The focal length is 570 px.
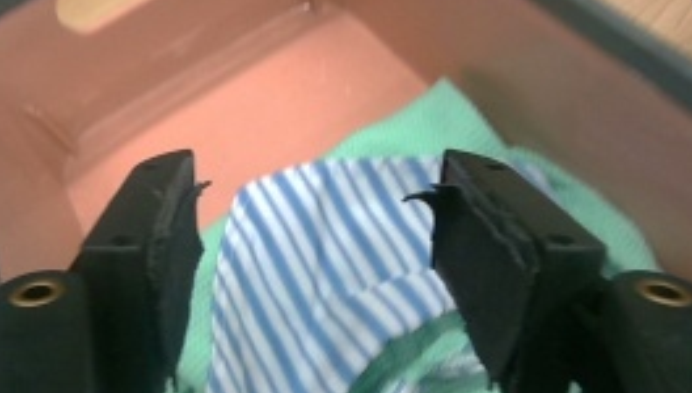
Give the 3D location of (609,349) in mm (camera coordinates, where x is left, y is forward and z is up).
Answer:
(-33, 75, -19)

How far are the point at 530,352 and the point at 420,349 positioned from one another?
4.26 inches

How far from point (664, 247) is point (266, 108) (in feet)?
0.583

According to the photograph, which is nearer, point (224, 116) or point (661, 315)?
point (661, 315)

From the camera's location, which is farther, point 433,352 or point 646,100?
point 433,352

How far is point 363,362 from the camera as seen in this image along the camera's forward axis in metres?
0.181

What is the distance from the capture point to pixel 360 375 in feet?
0.591

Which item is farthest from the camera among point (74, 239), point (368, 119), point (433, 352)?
point (368, 119)

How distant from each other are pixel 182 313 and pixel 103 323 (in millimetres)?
16

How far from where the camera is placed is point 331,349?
186 millimetres

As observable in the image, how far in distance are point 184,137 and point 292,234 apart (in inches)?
4.05

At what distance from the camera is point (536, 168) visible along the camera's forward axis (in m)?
0.215

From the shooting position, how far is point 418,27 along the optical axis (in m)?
0.252

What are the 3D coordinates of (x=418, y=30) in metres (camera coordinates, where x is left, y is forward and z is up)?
(-0.030, 0.254, 0.072)

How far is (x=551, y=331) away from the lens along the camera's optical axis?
84 millimetres

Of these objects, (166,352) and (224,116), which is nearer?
(166,352)

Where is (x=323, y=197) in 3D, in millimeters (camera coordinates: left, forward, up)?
(9, 217, -1)

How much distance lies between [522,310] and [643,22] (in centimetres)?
24.8

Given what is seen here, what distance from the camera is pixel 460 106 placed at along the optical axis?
0.743 ft

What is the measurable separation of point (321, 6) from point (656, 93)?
0.190 metres

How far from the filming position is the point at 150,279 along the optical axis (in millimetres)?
74

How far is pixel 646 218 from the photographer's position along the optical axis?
19.1cm

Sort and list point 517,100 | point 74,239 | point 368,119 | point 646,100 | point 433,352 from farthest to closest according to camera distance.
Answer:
point 368,119 → point 74,239 → point 517,100 → point 433,352 → point 646,100
